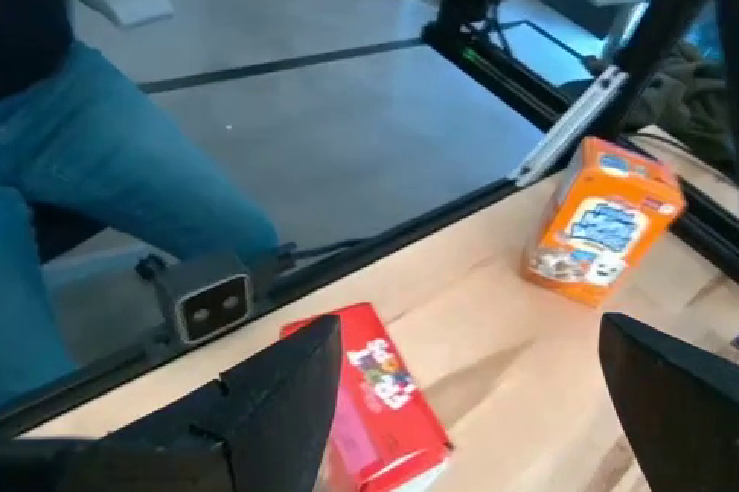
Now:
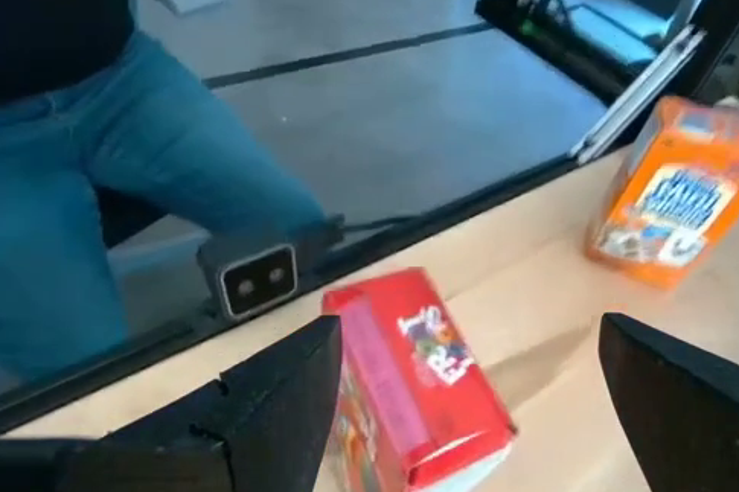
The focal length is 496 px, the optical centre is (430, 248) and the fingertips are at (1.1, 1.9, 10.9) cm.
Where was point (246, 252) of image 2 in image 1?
[203, 281]
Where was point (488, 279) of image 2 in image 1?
[431, 300]
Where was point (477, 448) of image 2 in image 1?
[419, 464]
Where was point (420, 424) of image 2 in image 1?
[369, 445]
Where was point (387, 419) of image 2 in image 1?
[340, 442]
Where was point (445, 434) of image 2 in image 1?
[391, 453]
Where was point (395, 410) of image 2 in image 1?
[347, 434]
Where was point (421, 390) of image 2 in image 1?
[369, 416]
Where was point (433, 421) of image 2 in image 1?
[380, 442]
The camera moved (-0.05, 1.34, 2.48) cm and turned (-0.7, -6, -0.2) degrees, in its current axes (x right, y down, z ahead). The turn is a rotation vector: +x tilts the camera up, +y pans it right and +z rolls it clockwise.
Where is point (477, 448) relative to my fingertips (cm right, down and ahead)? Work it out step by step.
Match in image 1: (419, 464)
Lens distortion: small
With the camera's turn undone = (419, 464) rotated by (0.7, 6, 0.2) degrees = (470, 458)
Parallax in y = 458 - 448 = 10 px
Pixels from centre = 458 - 248 = 210 px
Depth = (focal length * move down - pixels from centre * move ahead) / parallax = (496 * 1.34 - 210 * 2.48) / 10 = (664.64 - 520.8) / 10 = 143.84 / 10 = 14.4 cm
Right of the camera = (x - centre x) * depth / focal length = (477 - 430) * 14.4 / 496 = 1.4 cm
Down from the camera = (y - centre y) * depth / focal length = (448 - 248) * 14.4 / 496 = 5.8 cm
From the fingertips = (right, down, depth) - fingertips = (1.4, 5.8, 14.4) - (1.1, 1.9, 10.9) = (0.3, 3.9, 3.5) cm
If I closed now, would that point be between the fingertips? no
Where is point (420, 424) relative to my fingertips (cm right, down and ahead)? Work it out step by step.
Match in image 1: (369, 445)
Lens distortion: small, but the parallax is too slight for a reliable depth
Estimated depth ≈ 14.8 cm
Right of the camera = (x - centre x) * depth / focal length = (420 - 430) * 14.8 / 496 = -0.3 cm
Down from the camera = (y - centre y) * depth / focal length = (424 - 248) * 14.8 / 496 = 5.3 cm
From the fingertips = (right, down, depth) - fingertips = (-0.3, 5.3, 14.8) - (1.1, 1.9, 10.9) = (-1.4, 3.4, 3.9) cm
If I closed now, would that point be between the fingertips? no
